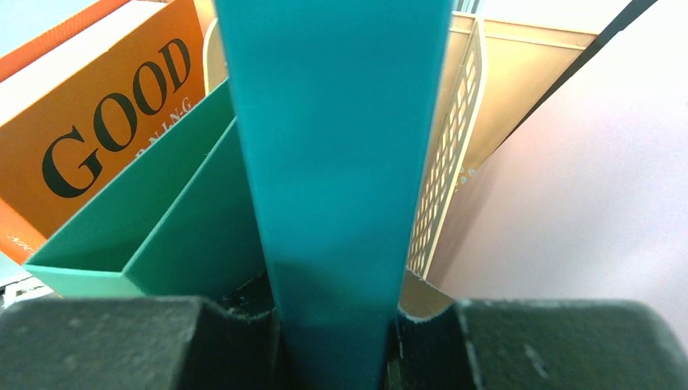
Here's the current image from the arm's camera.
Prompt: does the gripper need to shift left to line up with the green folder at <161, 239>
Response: yes

